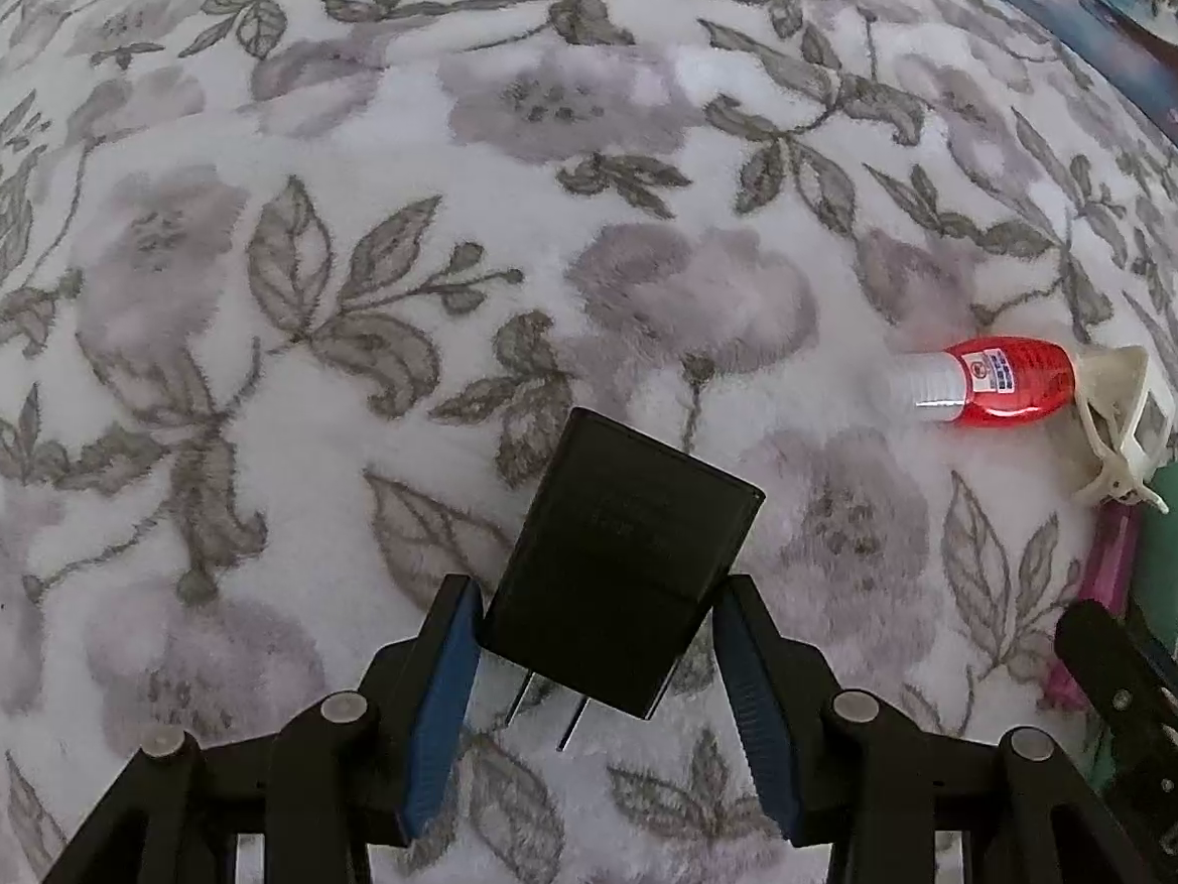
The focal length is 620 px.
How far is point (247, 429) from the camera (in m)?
0.14
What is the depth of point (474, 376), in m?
0.15
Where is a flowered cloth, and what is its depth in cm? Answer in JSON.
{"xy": [217, 265], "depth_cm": 14.6}
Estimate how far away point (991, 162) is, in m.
0.19
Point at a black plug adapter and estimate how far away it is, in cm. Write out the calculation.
Position in the image: (631, 538)
Edges: (562, 685), (670, 447)
Size in the image = √((670 − 562)² + (685 − 447)²) = 261 px
True size ≈ 5.0 cm
Depth = focal length × true size ÷ size in the image = 620 × 5.0 ÷ 261 = 11.9 cm
